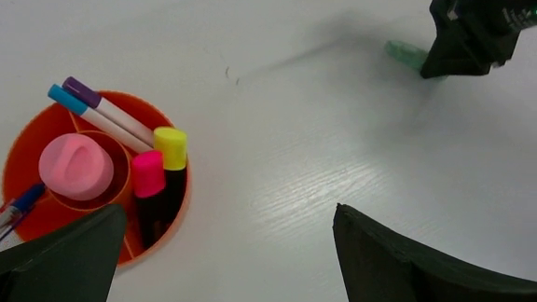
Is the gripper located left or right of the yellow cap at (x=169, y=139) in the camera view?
Right
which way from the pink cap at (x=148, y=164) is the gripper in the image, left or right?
Right
